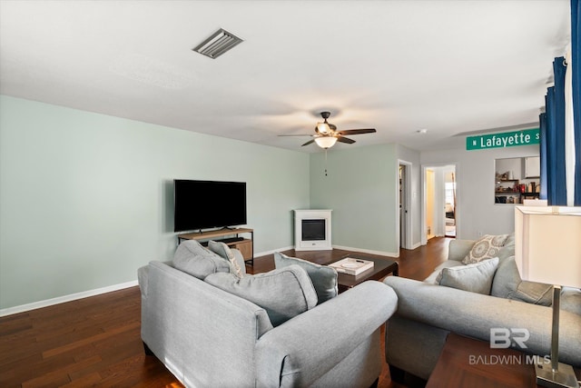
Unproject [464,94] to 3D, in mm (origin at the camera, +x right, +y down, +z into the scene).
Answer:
(1879, -1079, 2934)

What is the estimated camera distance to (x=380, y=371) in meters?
1.84

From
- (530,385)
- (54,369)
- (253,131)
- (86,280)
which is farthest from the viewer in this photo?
(253,131)

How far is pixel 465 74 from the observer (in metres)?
2.48

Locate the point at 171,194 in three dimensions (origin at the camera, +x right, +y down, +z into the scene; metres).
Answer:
(-1.91, 0.00, 4.34)

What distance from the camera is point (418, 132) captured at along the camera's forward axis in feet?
15.2

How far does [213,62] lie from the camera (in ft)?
7.39

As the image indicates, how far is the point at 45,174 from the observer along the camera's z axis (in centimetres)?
323

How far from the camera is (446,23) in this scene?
175 centimetres

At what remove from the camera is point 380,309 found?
5.07ft

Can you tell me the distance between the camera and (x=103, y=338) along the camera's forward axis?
2.51 meters

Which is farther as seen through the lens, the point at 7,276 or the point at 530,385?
the point at 7,276

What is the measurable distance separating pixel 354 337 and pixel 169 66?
2.46m

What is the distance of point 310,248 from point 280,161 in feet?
7.00

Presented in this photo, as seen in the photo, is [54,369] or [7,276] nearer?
[54,369]

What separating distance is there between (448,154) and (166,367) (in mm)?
6734

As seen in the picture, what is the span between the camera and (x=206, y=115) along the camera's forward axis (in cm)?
373

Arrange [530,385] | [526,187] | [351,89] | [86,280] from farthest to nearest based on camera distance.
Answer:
[526,187] → [86,280] → [351,89] → [530,385]

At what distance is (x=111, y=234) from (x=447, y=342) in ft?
13.2

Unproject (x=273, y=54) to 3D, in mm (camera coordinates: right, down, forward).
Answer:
(-131, -1093, 2121)

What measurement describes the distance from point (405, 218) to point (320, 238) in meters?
2.05

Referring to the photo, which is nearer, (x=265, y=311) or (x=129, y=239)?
(x=265, y=311)

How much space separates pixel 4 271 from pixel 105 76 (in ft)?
8.09
